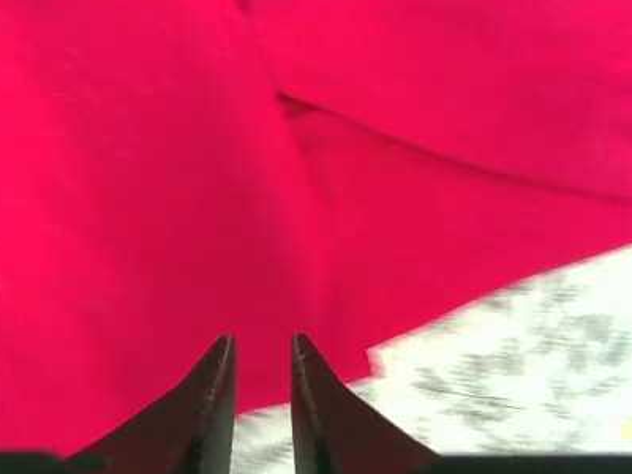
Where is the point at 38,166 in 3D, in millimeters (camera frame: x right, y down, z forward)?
(-117, -30, 255)

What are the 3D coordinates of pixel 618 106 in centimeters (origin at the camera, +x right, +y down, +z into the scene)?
(12.9, -5.5, 27.8)

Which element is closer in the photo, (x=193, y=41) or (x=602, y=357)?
(x=193, y=41)

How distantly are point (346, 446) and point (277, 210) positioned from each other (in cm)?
19.0

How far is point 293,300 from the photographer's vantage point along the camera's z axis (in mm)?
269

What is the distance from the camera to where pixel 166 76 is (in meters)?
0.261

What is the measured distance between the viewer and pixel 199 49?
263 mm

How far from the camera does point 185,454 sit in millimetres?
77

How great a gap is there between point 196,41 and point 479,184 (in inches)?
5.32

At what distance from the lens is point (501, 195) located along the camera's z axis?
0.276m

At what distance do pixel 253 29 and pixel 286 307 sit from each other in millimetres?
119

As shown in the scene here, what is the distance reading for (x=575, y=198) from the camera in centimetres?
28.0

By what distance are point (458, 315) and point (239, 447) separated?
4.56 inches

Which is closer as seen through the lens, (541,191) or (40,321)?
(40,321)

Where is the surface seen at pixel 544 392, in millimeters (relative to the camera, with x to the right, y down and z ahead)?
(104, 72, 289)

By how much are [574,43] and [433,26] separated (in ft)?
0.200

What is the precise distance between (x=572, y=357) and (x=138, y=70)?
23.2 centimetres

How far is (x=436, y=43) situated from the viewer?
267mm

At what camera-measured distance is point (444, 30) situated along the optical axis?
0.267m

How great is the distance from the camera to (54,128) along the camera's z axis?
256 millimetres
